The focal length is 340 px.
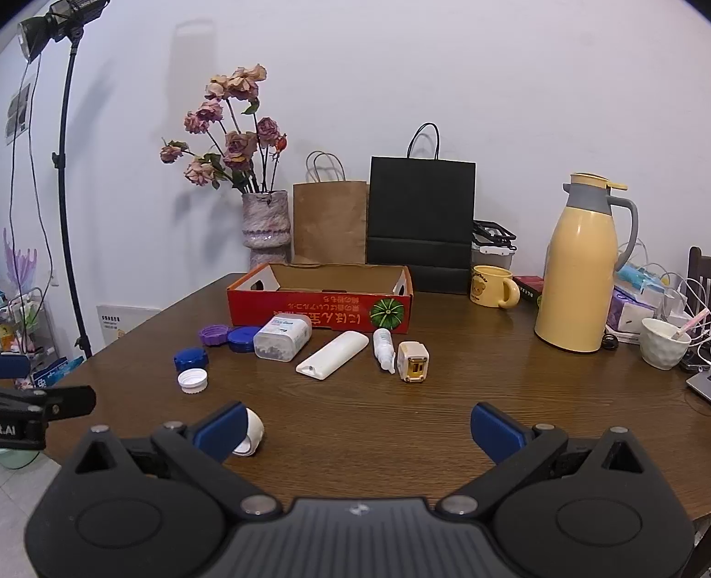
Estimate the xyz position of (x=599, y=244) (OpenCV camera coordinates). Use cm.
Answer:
(40.8, -8.6, 46.7)

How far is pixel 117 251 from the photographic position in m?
1.12

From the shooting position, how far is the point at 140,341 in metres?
0.54

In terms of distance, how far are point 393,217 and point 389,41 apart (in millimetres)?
529

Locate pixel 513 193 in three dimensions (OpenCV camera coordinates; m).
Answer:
(0.430, -0.272, 0.846)

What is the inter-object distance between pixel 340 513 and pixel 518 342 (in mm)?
595

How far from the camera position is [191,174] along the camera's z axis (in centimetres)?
74.5

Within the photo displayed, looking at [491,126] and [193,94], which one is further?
[193,94]

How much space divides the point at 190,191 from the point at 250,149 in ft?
1.27

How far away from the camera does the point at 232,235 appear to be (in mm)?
1021

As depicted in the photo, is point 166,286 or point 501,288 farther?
point 166,286

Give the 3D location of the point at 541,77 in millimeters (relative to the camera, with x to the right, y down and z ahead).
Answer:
(515, -615, 723)

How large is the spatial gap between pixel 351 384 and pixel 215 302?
0.46m

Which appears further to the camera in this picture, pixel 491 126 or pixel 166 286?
pixel 166 286

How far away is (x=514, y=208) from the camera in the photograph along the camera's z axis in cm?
85.7

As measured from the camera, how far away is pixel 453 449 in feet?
1.03

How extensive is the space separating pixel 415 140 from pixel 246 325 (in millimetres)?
637

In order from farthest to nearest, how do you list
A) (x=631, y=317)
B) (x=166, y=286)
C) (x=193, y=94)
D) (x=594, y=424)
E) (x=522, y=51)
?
(x=166, y=286) → (x=193, y=94) → (x=522, y=51) → (x=631, y=317) → (x=594, y=424)

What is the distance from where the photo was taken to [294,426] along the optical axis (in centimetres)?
34.9

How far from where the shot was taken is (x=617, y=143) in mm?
727

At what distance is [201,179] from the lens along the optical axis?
762 mm

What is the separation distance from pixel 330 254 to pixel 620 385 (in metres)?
0.73

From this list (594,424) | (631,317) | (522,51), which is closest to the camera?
(594,424)
